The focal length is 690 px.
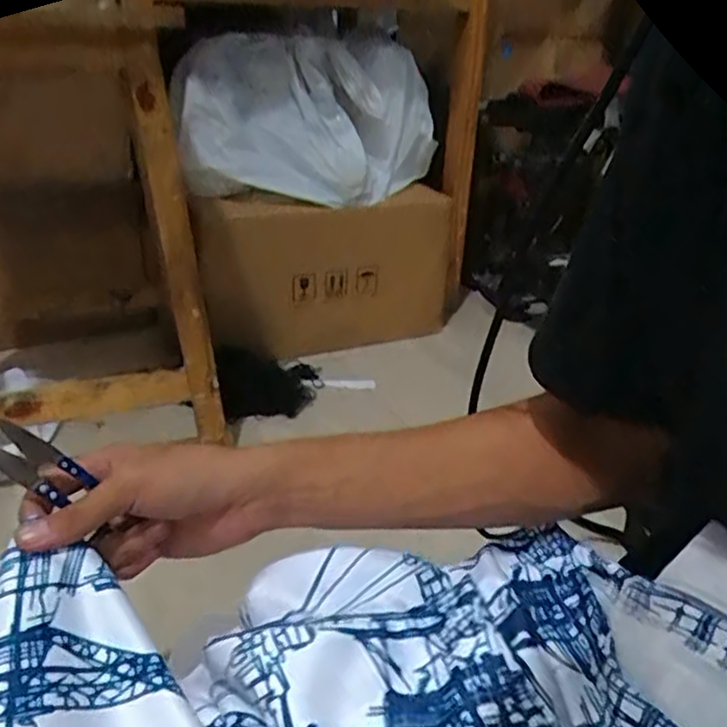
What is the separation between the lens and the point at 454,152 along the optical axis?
3.795 ft

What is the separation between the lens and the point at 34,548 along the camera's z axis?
0.372 m

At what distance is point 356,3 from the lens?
3.364 feet

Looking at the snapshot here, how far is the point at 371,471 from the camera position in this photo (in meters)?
0.418

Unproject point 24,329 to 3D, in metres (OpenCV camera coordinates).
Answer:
(-0.535, -0.054, 1.084)

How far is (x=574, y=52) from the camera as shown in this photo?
1.379 meters

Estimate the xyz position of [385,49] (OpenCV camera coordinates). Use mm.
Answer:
(34, -483, 1056)

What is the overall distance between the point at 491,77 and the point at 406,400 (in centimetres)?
60.3

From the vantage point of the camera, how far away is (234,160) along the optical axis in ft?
3.386

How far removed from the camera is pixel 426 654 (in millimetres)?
359

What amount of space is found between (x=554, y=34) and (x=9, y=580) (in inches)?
53.07

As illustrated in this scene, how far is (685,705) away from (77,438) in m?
0.785

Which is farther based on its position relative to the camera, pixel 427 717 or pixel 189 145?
pixel 189 145

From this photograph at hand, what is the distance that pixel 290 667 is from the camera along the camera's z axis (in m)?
0.338

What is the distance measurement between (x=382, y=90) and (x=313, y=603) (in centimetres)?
85.5

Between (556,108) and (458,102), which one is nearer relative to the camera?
(458,102)

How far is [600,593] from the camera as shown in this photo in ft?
1.310

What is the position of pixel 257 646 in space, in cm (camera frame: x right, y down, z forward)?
(-5.4, 14.4, 34.8)

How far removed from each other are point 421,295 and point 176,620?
0.705 meters

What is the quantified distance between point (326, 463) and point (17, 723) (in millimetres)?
196

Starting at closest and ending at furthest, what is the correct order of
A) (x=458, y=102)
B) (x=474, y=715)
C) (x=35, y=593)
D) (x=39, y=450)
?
(x=474, y=715) → (x=35, y=593) → (x=39, y=450) → (x=458, y=102)

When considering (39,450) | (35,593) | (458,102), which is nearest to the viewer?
(35,593)

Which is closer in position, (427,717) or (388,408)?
(427,717)
